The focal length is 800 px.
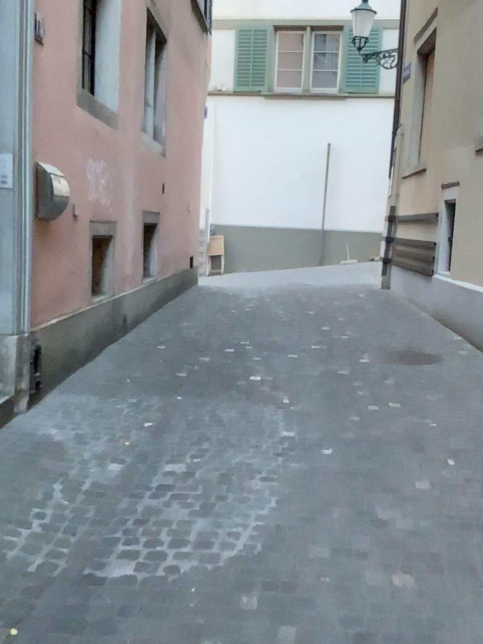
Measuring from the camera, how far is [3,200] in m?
4.57

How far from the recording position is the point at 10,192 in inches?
183

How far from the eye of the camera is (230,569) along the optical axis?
2.96m

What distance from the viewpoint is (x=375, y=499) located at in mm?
3669

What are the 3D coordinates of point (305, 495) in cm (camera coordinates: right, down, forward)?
(30, 81, 371)

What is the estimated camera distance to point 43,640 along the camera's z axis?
2477 mm

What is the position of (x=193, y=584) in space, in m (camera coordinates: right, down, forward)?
(-0.17, 0.94, 2.85)

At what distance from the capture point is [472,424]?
16.1 feet

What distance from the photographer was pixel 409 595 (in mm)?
2779

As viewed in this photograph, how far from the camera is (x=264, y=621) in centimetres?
260

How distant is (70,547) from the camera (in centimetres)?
310
